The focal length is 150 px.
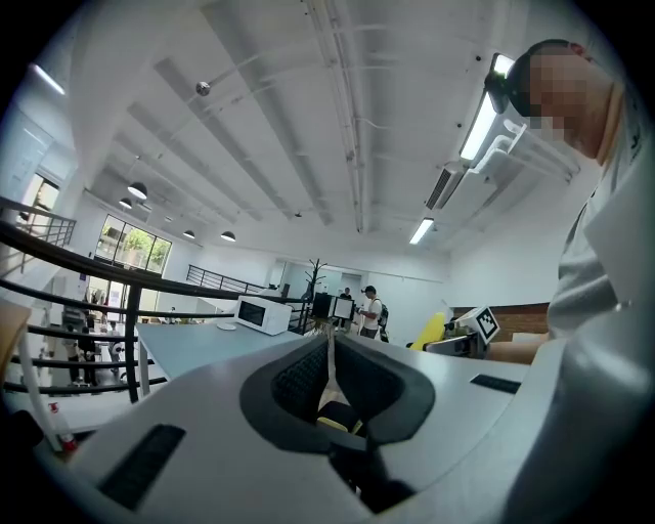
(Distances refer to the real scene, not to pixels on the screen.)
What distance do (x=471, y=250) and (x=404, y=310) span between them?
2.45m

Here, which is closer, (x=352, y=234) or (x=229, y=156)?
(x=229, y=156)

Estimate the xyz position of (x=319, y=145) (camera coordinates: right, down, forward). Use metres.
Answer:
(-0.167, -2.061, 2.370)

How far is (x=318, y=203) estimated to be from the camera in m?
4.16

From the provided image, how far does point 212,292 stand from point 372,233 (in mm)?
4609

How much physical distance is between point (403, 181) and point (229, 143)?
145.43 inches

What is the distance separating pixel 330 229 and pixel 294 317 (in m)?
3.27

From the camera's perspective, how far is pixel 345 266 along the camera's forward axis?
4848 mm

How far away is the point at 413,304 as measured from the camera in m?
4.08

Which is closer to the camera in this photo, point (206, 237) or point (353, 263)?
point (353, 263)

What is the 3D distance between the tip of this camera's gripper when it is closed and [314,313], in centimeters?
290.0

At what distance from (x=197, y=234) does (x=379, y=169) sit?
25.821 ft

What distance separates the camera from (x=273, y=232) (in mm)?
5722

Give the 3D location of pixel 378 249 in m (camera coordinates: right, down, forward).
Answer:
(1.536, -0.387, 4.715)

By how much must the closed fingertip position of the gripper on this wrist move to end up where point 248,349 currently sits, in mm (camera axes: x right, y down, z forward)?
(-495, 477, 683)

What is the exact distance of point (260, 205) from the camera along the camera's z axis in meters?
4.92

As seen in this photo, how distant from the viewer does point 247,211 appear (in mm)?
5083

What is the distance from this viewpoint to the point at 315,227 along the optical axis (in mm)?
5395

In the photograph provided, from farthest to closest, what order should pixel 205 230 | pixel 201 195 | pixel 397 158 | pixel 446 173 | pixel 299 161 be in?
pixel 205 230
pixel 201 195
pixel 299 161
pixel 397 158
pixel 446 173

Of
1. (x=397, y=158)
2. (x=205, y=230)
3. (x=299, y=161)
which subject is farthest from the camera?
(x=205, y=230)

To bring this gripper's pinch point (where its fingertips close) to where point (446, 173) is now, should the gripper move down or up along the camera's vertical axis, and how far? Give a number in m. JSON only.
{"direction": "up", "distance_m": 1.139}

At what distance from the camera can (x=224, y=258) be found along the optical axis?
594.8 cm

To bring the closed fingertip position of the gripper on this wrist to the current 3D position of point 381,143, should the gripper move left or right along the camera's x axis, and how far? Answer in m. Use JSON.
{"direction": "right", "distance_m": 0.792}

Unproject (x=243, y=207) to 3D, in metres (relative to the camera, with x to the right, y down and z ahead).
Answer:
(-3.051, -1.926, 4.898)

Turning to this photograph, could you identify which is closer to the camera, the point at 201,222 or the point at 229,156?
the point at 229,156

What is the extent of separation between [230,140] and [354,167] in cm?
272.0

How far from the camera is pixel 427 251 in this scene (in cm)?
432.3
